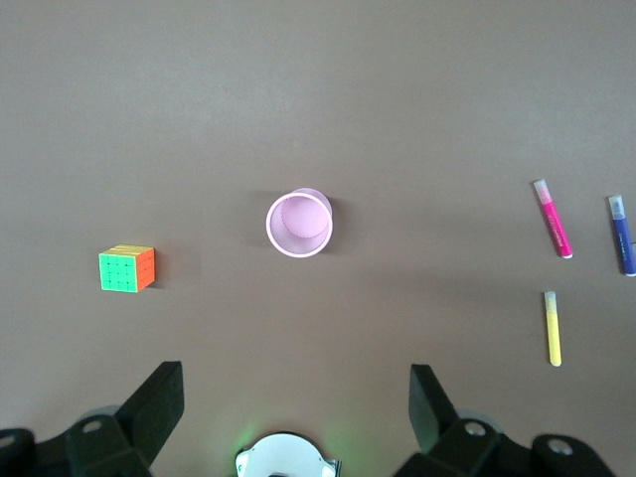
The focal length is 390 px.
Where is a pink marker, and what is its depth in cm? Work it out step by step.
Location: (554, 220)
Edges: (538, 179), (567, 259)
Size in the image = sqrt((567 - 538)^2 + (259 - 179)^2) = 85 px
Real size ≈ 13.3 cm
Depth = focal length * real size / size in the image = 390 * 13.3 / 85 = 61.0 cm
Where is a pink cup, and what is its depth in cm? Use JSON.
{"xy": [299, 224], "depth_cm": 61.0}
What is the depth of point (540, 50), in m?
0.535
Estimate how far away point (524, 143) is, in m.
0.567
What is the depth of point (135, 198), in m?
0.624
